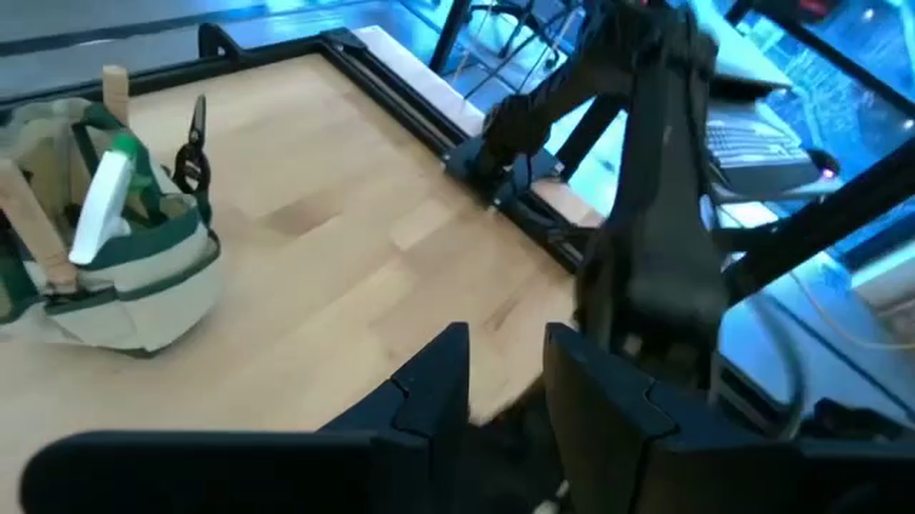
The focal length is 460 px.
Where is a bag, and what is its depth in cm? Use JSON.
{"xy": [147, 293], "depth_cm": 36.4}
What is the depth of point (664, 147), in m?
0.296
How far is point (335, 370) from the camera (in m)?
0.490
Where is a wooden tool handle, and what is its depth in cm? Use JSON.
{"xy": [116, 80], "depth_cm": 39.1}
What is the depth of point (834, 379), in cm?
226.9
